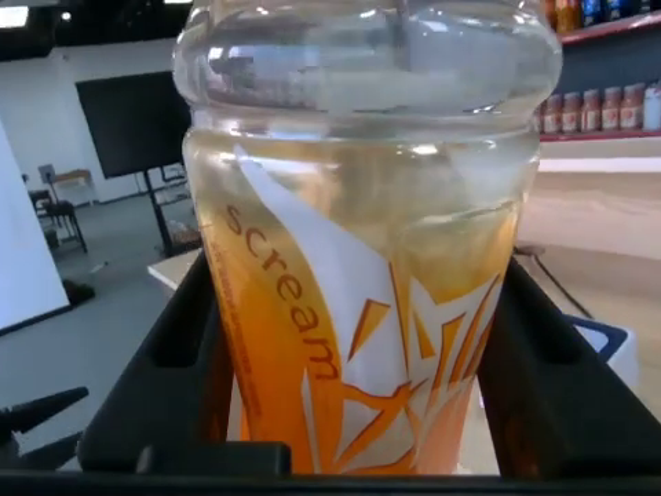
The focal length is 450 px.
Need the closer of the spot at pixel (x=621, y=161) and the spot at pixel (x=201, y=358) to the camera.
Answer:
the spot at pixel (x=201, y=358)
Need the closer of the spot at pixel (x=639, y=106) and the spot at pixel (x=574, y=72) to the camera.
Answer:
the spot at pixel (x=639, y=106)
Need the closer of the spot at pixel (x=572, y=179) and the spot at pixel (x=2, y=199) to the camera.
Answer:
the spot at pixel (x=572, y=179)
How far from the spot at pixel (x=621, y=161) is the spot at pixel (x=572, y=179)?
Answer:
0.14 meters
